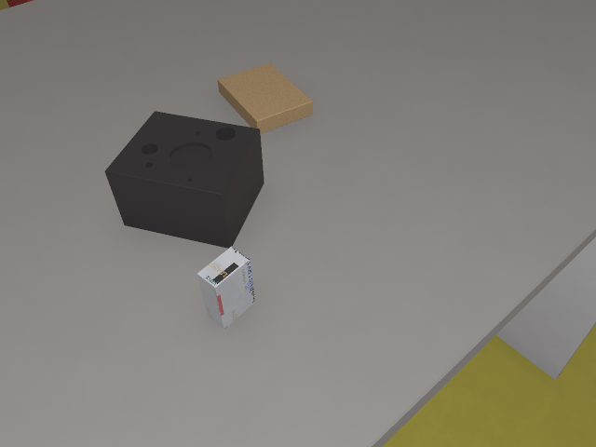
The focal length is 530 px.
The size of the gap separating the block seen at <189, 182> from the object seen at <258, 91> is 0.078 meters.
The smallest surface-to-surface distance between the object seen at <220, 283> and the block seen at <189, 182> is 0.049 meters.
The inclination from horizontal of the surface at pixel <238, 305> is 90°.
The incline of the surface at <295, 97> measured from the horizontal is 0°.
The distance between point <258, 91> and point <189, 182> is 0.235 meters.
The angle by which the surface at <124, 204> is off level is 90°.
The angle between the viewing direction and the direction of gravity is 44°.
